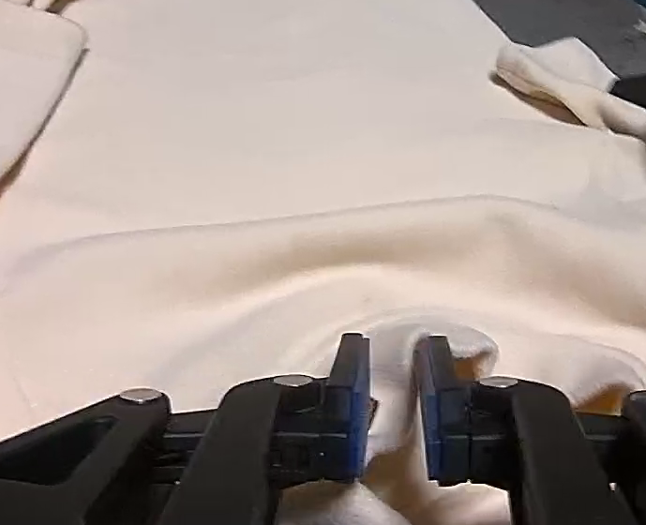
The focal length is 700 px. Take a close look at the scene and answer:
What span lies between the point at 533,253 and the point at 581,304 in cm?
2.2

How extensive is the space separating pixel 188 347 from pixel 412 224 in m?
0.07

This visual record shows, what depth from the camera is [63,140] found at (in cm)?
24.5

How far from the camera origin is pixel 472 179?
0.851ft

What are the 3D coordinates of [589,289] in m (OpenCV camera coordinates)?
(0.079, 0.009, 0.197)

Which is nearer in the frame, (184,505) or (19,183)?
(184,505)

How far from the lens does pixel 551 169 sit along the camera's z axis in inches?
10.56

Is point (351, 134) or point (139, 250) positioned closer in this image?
point (139, 250)

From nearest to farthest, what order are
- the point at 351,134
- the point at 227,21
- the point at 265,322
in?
the point at 265,322 → the point at 351,134 → the point at 227,21

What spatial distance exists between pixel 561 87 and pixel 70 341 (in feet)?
0.77

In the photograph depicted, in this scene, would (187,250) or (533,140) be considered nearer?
(187,250)

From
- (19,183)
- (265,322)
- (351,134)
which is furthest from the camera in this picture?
(351,134)

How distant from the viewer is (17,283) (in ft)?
0.63

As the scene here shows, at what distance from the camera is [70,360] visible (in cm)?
18.2

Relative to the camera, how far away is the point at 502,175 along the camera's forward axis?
264mm

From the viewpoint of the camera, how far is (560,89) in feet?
0.97

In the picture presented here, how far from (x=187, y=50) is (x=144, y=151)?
0.07 metres

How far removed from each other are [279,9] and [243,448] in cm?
28.6

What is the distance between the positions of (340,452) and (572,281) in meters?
0.12

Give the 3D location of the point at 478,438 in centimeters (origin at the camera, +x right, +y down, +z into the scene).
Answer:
(2.2, 2.6, 9.9)

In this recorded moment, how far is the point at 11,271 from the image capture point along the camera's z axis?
19.7cm

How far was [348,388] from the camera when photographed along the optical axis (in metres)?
0.11

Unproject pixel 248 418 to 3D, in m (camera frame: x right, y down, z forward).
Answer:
(-0.010, 0.021, 0.094)
